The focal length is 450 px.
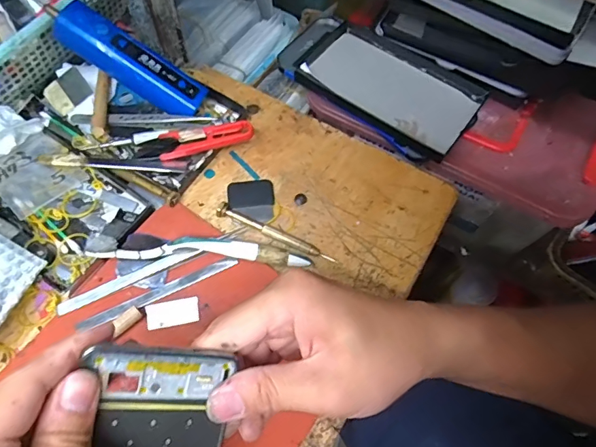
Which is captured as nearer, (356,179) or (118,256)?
(118,256)

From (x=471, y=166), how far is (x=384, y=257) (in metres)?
0.146

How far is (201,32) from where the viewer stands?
0.555 m

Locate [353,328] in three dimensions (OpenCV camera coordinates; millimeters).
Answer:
(28, 53, 227)

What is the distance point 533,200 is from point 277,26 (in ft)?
1.233

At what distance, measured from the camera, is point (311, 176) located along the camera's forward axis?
40.1 cm

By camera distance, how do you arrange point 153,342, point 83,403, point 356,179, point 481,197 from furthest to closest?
point 481,197 → point 356,179 → point 153,342 → point 83,403

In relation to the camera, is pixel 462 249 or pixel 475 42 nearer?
pixel 475 42

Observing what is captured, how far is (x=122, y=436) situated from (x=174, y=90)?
0.904 feet

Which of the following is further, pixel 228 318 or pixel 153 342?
pixel 153 342

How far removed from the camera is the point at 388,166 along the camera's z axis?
15.93 inches

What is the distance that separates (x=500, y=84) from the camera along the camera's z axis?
44.6 cm

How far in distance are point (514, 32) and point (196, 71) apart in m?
0.290

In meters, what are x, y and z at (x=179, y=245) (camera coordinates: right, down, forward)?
(-0.091, 0.017, 0.345)

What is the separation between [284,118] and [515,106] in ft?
0.759

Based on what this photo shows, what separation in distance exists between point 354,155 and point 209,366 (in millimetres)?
243

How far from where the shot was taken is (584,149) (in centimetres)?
45.5

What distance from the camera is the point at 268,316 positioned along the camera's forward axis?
0.750 feet

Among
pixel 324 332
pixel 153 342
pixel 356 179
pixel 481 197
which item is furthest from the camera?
pixel 481 197

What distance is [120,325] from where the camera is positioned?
329 mm

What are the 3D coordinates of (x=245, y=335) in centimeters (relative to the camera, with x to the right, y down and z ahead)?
(-2.7, 5.7, 23.1)

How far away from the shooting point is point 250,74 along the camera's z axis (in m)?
0.566

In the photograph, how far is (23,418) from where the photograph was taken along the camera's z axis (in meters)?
0.179
